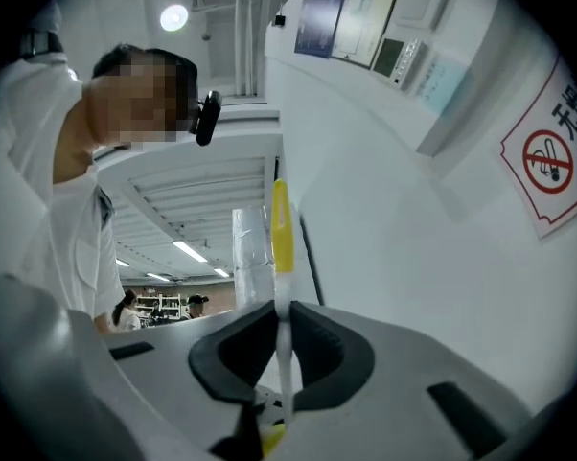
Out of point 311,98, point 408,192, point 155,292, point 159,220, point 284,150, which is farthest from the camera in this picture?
point 155,292

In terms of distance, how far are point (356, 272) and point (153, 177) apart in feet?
7.248

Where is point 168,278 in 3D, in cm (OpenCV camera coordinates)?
(-479.1, 192.0, 460.2)

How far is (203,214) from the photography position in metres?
2.195

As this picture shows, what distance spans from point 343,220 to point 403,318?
0.305 metres

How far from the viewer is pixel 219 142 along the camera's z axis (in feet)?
3.332

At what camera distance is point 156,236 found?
2.259 metres

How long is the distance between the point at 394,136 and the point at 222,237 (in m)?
3.239

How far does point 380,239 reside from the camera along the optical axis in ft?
0.977

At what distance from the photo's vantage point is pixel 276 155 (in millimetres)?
1261

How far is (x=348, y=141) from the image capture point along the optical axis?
1.178 ft

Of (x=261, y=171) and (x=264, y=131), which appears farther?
(x=261, y=171)

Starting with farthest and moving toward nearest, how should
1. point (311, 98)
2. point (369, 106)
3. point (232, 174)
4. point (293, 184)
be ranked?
point (232, 174), point (293, 184), point (311, 98), point (369, 106)

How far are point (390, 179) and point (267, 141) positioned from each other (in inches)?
45.26

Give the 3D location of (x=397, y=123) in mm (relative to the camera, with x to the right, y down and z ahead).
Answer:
(208, -204, 199)

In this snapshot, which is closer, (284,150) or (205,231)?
(284,150)

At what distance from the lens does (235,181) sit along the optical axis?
5.846 ft

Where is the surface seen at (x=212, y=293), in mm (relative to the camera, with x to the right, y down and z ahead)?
(-3095, 2585, 5197)

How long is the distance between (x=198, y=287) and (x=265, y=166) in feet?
19.460

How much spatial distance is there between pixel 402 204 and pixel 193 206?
244.2 cm

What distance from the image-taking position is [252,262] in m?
0.645

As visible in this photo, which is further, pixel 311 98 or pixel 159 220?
pixel 159 220

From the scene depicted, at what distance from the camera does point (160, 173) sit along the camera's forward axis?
1.319 metres
